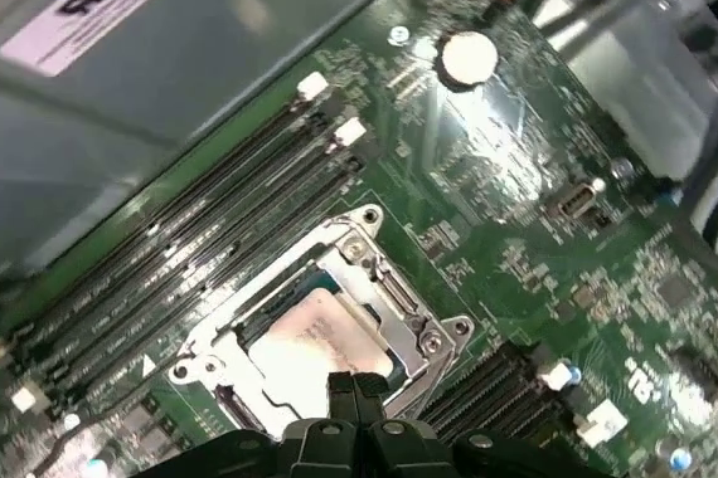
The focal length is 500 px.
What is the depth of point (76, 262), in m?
0.188
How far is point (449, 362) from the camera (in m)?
0.191
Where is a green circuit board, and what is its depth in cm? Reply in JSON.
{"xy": [607, 284], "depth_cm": 19.4}
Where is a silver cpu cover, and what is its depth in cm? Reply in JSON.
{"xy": [330, 307], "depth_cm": 18.4}
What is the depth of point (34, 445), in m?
0.191
